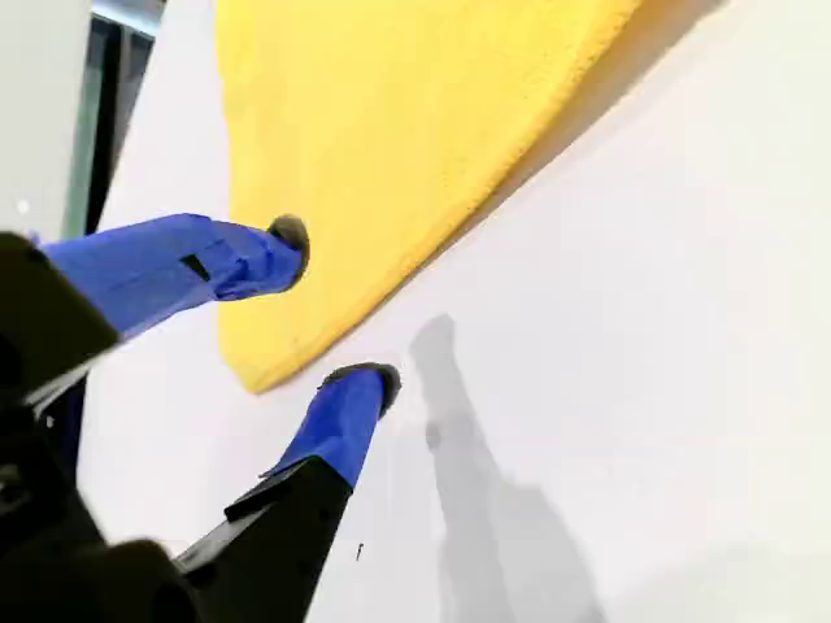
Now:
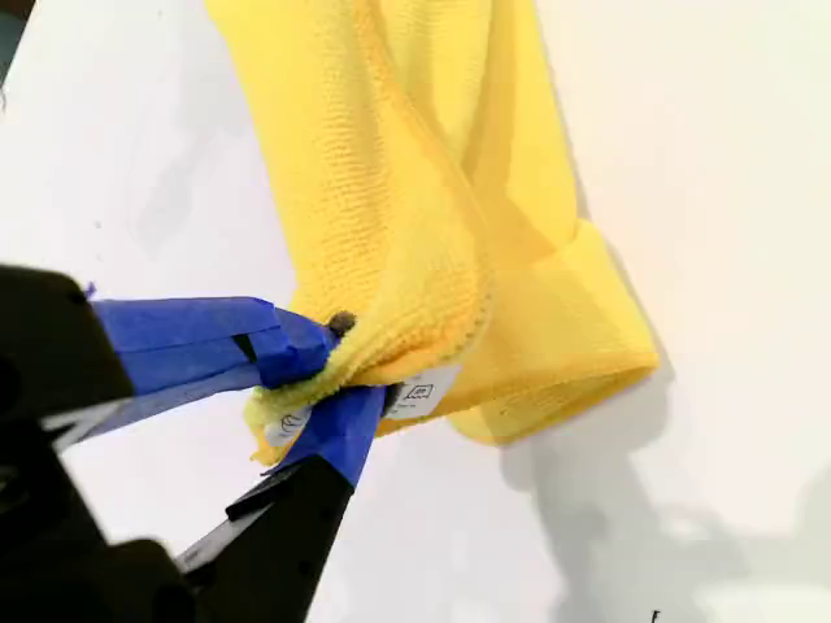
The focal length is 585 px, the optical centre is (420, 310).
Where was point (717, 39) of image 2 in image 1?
out of view
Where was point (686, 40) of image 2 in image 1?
out of view
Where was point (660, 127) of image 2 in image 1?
out of view
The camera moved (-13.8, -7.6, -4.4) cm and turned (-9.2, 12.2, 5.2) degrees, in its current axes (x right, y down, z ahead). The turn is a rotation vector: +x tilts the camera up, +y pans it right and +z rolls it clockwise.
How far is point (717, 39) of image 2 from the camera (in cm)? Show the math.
Same point in image 1: out of view, so can't triangulate
Estimated depth ≈ 20.5 cm
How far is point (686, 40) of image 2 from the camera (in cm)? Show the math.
Same point in image 1: out of view, so can't triangulate
Estimated depth ≈ 21.1 cm
